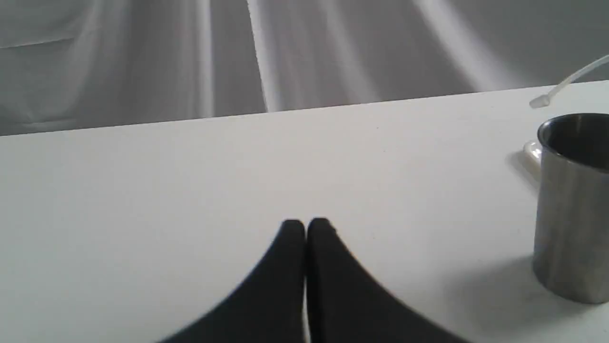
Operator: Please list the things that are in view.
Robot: Metal cup, white surface, grey backdrop, black gripper fingers
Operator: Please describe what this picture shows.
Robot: The picture shows a mostly empty white surface in front of a grey backdrop, with a metal cup at the right and black gripper fingers at the bottom edge.
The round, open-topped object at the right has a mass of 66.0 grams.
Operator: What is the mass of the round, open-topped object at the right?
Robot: Its mass is 66.0 grams.
Operator: the steel cup seen at (569, 209) or pixel (49, 80) nearer to camera
Robot: the steel cup seen at (569, 209)
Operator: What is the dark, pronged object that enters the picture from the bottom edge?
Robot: It is the gripper that carries the camera.
